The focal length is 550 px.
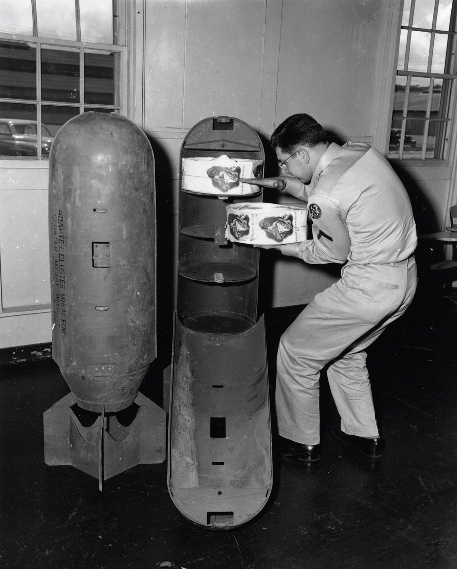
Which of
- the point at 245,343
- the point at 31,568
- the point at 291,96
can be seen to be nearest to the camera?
the point at 31,568

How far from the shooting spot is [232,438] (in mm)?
2584

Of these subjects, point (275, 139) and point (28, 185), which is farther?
point (28, 185)

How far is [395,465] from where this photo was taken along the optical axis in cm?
282

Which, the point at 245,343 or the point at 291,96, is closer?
the point at 245,343

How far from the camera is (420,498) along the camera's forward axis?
100 inches

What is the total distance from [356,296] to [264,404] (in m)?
0.68

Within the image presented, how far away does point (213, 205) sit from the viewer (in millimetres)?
3271

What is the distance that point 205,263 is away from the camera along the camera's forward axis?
3283 mm

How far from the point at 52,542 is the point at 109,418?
0.66 metres

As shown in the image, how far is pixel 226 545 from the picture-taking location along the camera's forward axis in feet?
7.22

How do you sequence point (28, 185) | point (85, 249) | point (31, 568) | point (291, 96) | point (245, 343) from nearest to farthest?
point (31, 568) < point (85, 249) < point (245, 343) < point (28, 185) < point (291, 96)

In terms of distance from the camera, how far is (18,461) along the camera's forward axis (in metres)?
2.71

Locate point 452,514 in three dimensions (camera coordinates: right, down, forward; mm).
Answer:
(983, 1009, 2436)

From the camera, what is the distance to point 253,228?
2.67m

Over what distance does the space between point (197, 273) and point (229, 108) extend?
68.7 inches

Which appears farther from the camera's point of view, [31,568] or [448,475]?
[448,475]

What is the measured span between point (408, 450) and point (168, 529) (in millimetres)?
1395

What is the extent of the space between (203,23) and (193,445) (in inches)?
117

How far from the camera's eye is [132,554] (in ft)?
6.97

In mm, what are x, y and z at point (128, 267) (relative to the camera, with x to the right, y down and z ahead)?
(-452, -79, 2516)

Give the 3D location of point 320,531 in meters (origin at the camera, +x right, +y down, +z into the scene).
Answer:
(0.38, 1.02, 2.30)

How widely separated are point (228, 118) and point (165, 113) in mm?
1130
